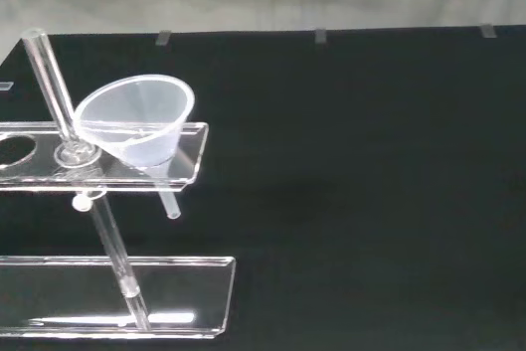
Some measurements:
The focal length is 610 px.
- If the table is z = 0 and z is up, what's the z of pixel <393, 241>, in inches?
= 0.0
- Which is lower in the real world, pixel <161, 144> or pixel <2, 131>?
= pixel <2, 131>
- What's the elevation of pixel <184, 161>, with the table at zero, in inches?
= 7.2
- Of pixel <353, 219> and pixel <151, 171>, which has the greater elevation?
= pixel <151, 171>
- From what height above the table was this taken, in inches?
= 18.8
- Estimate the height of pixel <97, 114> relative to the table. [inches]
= 8.2
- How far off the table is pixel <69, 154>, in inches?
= 7.3
